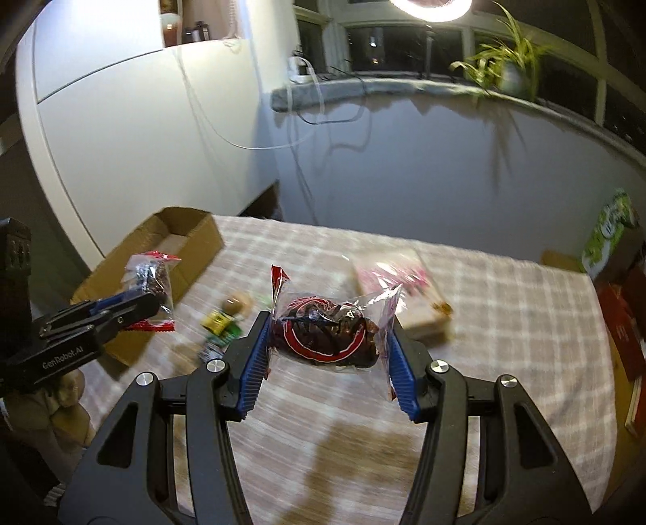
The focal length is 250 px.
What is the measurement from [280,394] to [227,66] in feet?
2.448

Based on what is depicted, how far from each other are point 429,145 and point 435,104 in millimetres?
118

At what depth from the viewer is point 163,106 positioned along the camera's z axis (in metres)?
0.388

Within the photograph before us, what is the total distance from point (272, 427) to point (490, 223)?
0.758 m

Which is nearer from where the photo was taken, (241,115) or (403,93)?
(403,93)

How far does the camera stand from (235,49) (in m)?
0.496

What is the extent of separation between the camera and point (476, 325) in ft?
0.735

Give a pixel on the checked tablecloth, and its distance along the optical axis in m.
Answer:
[504,323], 0.217 m

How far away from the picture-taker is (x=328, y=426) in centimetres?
17.6

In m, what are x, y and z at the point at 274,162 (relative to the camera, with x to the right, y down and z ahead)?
(-0.172, -0.325, 0.820)

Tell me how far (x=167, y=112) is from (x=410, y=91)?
22.89 inches

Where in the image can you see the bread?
(403,291)

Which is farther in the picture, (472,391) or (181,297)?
(181,297)

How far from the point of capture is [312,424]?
179mm

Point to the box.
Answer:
(177, 242)

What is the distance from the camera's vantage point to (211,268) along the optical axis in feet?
1.144

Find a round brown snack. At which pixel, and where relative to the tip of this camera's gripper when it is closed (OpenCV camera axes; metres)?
(236, 303), offset (-0.104, 0.021, 0.150)

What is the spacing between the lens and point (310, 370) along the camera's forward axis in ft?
0.725

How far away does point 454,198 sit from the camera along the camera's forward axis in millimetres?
644

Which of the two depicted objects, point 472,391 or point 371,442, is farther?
point 371,442

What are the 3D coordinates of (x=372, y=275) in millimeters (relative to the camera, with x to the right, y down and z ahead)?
(51, 21, 254)
